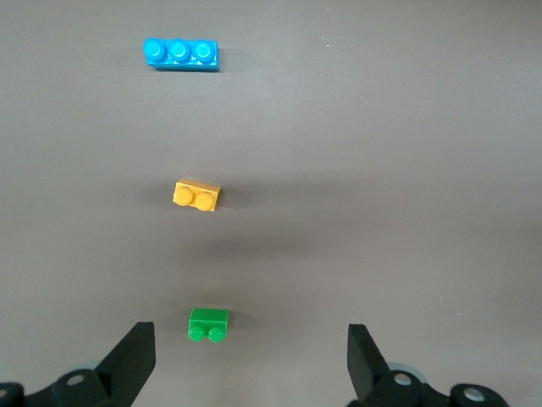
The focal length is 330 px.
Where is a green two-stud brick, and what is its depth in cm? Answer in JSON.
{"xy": [207, 326], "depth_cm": 53.6}
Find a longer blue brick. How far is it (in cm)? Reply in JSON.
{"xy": [182, 54], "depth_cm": 43.3}
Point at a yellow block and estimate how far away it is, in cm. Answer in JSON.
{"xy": [197, 196], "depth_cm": 47.5}
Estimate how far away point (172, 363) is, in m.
0.598
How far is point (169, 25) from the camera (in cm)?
46.2
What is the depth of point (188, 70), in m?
0.479
